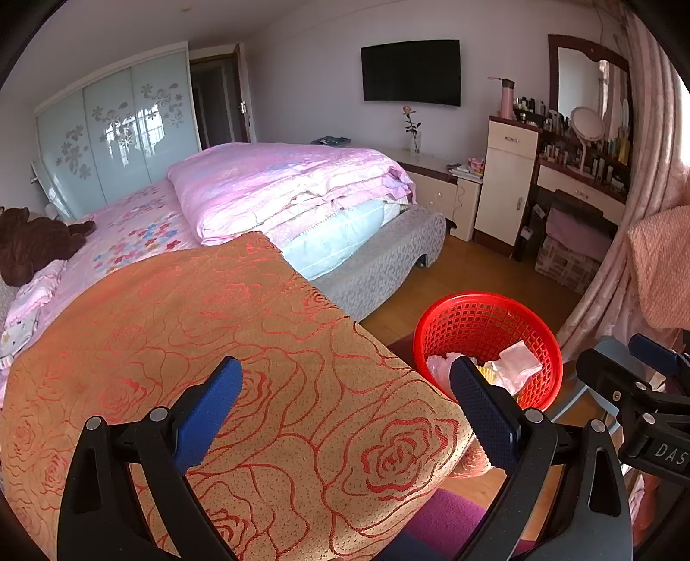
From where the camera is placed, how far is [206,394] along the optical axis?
0.257ft

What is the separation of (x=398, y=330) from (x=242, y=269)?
780mm

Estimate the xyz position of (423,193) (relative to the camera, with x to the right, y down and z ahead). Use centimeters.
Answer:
(50.5, -61.2, 159.5)

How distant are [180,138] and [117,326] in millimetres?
3501

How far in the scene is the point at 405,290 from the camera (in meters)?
1.18

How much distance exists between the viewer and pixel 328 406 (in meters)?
0.19

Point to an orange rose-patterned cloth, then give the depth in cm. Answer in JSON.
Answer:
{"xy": [194, 345], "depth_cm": 24.2}

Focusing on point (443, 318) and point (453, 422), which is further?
point (443, 318)

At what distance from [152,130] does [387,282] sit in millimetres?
3421

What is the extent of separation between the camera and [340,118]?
226.5 cm

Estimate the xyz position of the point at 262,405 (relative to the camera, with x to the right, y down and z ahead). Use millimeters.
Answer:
(-67, 95, 195)

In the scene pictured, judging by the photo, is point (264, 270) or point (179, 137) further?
point (179, 137)

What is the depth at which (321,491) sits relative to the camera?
14.1 cm

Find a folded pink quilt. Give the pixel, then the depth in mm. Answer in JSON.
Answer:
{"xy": [280, 185], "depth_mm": 740}

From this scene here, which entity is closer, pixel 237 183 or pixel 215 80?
pixel 237 183

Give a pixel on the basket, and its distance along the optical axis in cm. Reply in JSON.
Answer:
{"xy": [487, 327], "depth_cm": 37.1}

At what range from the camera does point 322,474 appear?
5.94 inches

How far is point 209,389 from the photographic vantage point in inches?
3.19

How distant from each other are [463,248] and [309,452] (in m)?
1.52

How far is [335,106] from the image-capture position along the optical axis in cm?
221.9
